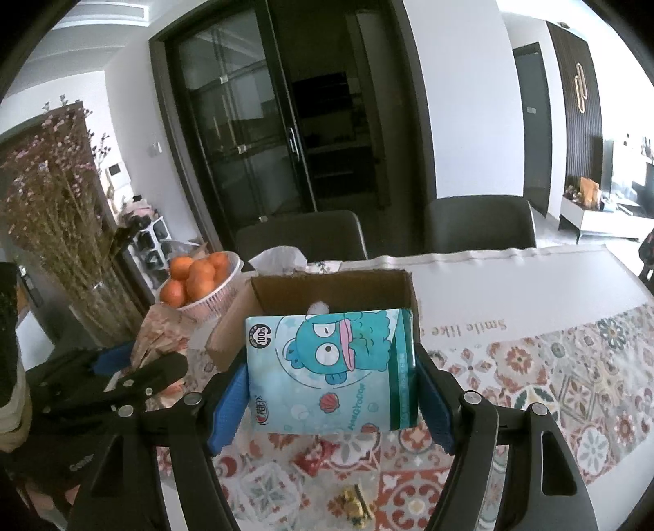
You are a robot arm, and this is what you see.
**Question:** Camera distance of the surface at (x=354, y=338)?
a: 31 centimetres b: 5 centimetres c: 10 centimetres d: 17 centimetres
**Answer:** c

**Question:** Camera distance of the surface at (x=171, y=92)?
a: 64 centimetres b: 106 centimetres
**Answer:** b

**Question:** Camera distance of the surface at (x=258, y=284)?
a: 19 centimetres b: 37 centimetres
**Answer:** b

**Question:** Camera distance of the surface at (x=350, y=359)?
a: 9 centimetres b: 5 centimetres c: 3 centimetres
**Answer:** a

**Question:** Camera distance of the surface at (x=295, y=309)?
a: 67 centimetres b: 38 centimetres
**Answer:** b

